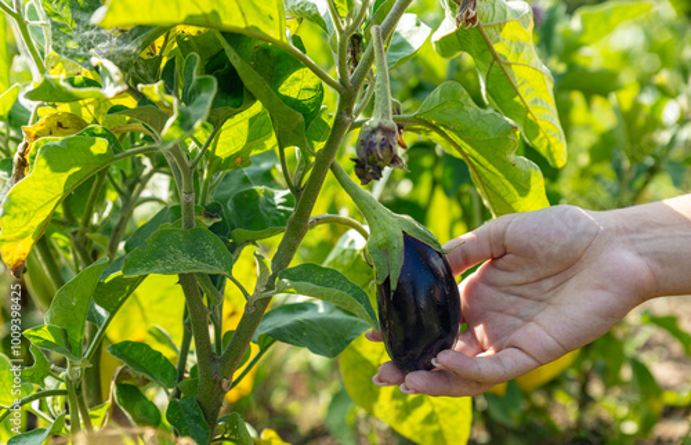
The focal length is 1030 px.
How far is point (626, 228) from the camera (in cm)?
85.1
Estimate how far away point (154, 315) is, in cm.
88.1
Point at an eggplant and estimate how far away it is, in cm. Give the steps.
Position in the image: (419, 307)
Endpoints: (413, 369), (424, 243)
Size in the image = sqrt((424 - 413)^2 + (369 - 243)^2) = 126 px
Physical size ≈ 8.7 cm
Distance from the camera = focal length * physical size / size in the image = 1030 * 8.7 / 126 = 71.1 cm
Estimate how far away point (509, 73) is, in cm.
79.8
